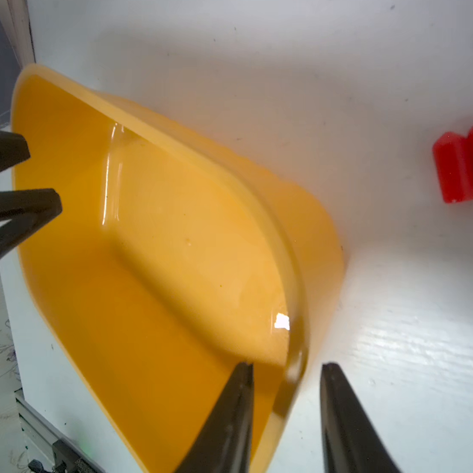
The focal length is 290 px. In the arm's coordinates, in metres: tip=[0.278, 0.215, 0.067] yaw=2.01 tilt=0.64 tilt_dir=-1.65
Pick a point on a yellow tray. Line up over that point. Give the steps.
Yellow tray: at (182, 268)
Going straight down, the gripper lands at: (281, 379)
Error right in the picture ≈ -0.124 m
Error up in the picture ≈ -0.005 m, after correcting for the viewing angle (in raw pixels, the point is above the landing spot)
Picture right, in the arm's axes = (cos(yaw), sin(yaw)) = (cos(2.01), sin(2.01)) = (-0.425, 0.905)
Picture up, in the arm's axes = (-sin(yaw), cos(yaw)) = (-0.905, -0.425)
Move = error right × picture right + error up × picture up = -0.124 × (-0.425, 0.905) + (-0.005) × (-0.905, -0.425) = (0.057, -0.110) m
Goal = tip + move = (0.278, 0.215) + (0.057, -0.110) = (0.335, 0.105) m
Distance to move = √(0.057² + (-0.110)²) = 0.124 m
Already lined up (within 0.02 m)? 0.124 ≥ 0.02, so no
